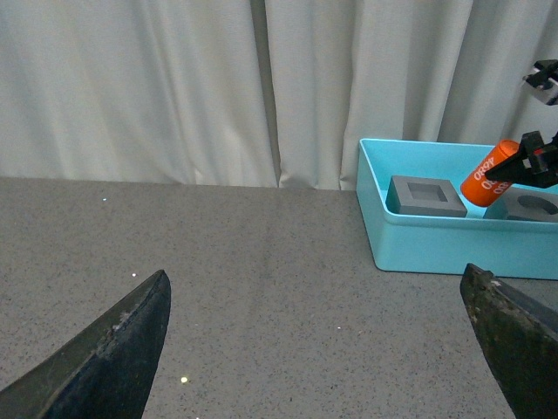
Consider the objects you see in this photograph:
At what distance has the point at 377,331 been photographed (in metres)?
0.410

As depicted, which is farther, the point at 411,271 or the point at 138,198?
the point at 138,198

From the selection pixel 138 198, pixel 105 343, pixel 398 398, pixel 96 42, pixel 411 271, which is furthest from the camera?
pixel 138 198

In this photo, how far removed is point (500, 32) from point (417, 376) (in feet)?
1.720

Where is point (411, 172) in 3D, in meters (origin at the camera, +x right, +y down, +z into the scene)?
(0.249, -0.080, 0.652)

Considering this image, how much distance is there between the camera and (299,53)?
1.711 ft

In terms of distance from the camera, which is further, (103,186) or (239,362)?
(103,186)

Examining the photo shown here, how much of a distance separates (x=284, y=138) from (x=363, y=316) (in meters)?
0.322

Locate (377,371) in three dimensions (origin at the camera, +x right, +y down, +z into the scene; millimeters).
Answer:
(105, 166, 366)

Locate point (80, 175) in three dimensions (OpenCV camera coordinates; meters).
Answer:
(-0.388, -0.078, 0.679)

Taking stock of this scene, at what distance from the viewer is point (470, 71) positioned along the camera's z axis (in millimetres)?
581

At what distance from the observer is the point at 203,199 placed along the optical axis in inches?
25.33

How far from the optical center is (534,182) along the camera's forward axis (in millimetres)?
383

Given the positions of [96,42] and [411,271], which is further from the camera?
[96,42]

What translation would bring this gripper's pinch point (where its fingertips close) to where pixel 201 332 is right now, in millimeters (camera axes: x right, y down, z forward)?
(-99, 117, 300)

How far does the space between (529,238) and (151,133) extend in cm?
60.5

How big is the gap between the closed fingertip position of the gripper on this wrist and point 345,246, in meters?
0.448

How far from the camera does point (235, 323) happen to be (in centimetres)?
41.4

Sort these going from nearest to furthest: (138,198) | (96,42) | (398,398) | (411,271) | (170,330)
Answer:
(398,398)
(170,330)
(411,271)
(96,42)
(138,198)

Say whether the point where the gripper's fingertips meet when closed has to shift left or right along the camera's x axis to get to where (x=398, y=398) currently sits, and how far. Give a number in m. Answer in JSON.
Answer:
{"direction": "right", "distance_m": 0.109}

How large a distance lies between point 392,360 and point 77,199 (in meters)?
0.583

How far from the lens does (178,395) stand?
339 mm

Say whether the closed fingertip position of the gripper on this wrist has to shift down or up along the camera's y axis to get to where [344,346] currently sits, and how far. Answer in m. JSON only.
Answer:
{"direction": "down", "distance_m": 0.130}

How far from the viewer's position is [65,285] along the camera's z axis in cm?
45.4

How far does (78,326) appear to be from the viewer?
1.321ft

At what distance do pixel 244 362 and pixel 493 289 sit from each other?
1.081ft

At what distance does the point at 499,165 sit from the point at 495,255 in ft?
0.422
